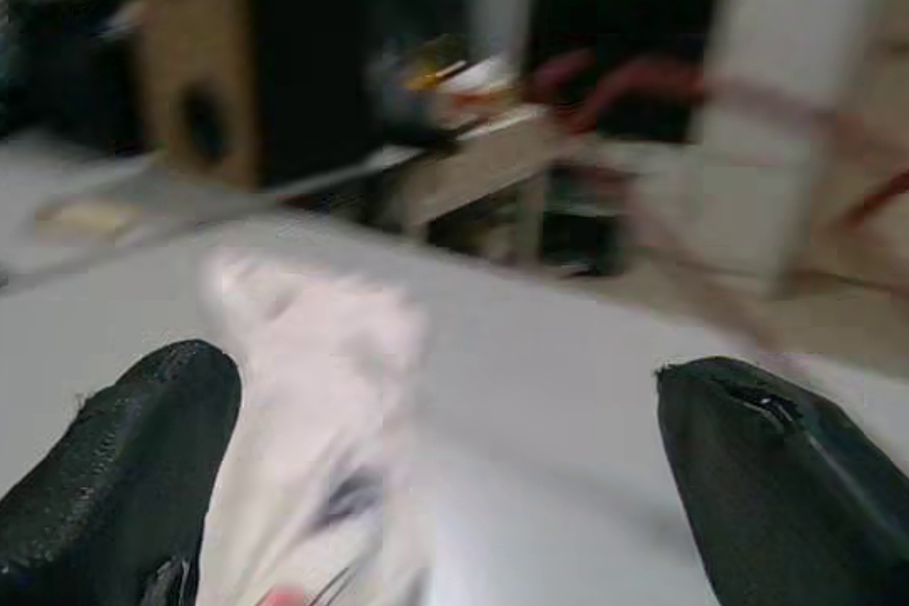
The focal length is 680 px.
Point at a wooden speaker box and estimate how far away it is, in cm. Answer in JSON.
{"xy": [254, 47], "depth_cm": 80.8}
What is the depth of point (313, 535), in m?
0.321
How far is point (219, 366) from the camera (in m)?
0.097
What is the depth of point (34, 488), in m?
0.062
